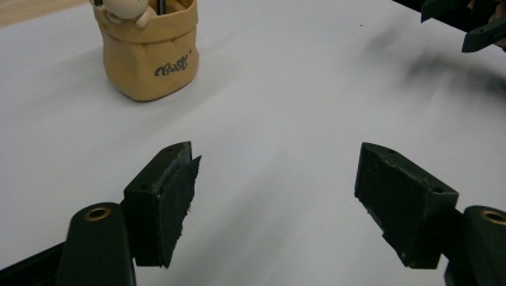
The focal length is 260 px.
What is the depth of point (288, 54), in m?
0.322
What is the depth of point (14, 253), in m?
0.155
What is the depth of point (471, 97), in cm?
33.6
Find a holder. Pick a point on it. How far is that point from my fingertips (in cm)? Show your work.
Where the fingertips would meet: at (275, 160), depth ≈ 11.4 cm
Holder: at (149, 53), depth ≈ 20.0 cm
Forward = object depth - fingertip depth = 20.0 - 11.4 = 8.6 cm
Right of the fingertips ≈ -9.0 cm
Down from the fingertips ≈ -7.8 cm
Straight-line distance = √(forward² + right² + down²) = √(8.6² + (-9.0)² + (-7.8)²) = 14.7 cm
